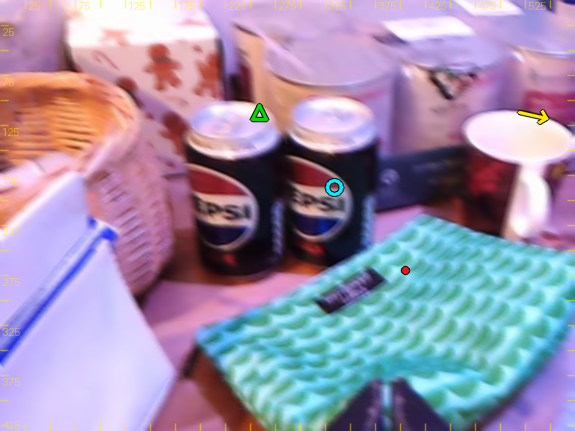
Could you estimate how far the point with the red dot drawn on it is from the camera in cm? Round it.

Looking through the camera, the point with the red dot drawn on it is about 46 centimetres away.

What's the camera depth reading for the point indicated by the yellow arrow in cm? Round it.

The point indicated by the yellow arrow has a depth from the camera of 56 centimetres.

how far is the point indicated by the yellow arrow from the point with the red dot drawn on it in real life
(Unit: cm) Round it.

Between the point with the red dot drawn on it and the point indicated by the yellow arrow, the distance is 21 centimetres.

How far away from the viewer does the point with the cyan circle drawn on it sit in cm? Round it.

Measured from the camera, the point with the cyan circle drawn on it is 44 centimetres away.

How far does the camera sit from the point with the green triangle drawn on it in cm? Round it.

Seen from the camera, the point with the green triangle drawn on it lies at a depth of 45 centimetres.

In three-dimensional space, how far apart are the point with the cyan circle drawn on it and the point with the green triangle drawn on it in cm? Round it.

A string stretched from the point with the cyan circle drawn on it to the point with the green triangle drawn on it would measure 7 centimetres.

